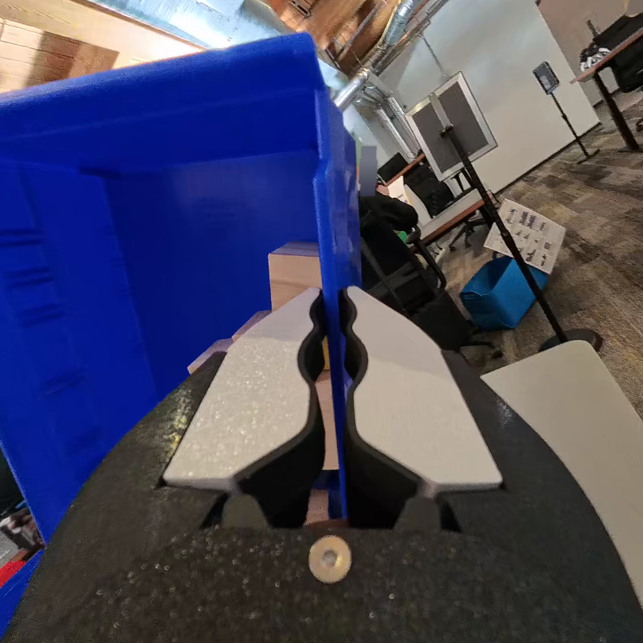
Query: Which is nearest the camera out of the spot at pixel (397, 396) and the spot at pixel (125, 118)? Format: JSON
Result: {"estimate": "spot at pixel (397, 396)"}
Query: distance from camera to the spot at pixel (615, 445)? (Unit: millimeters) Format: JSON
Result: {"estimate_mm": 278}
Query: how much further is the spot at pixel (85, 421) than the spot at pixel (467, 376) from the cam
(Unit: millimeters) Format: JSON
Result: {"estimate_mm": 157}
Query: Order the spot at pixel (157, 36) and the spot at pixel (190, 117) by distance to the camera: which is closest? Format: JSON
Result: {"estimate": "spot at pixel (190, 117)"}
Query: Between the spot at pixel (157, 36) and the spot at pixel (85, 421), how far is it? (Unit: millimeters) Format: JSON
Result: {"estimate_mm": 3207}
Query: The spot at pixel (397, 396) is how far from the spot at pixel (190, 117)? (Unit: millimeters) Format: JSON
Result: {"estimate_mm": 156}
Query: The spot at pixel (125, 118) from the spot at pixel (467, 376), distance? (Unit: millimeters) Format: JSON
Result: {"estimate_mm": 180}
